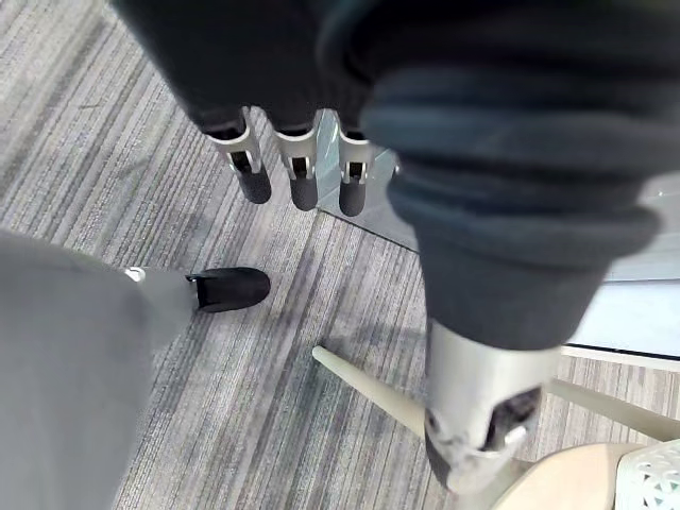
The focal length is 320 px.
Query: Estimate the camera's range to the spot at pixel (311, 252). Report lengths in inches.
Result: 23.0 inches
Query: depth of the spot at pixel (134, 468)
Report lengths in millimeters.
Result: 469 millimeters
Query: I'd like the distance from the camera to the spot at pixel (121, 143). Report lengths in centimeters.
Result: 47.7 centimeters
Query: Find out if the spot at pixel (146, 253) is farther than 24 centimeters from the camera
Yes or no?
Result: Yes
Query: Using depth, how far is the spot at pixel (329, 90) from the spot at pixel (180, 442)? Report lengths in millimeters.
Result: 582 millimeters
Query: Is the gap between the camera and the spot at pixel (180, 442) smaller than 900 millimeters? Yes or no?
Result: Yes
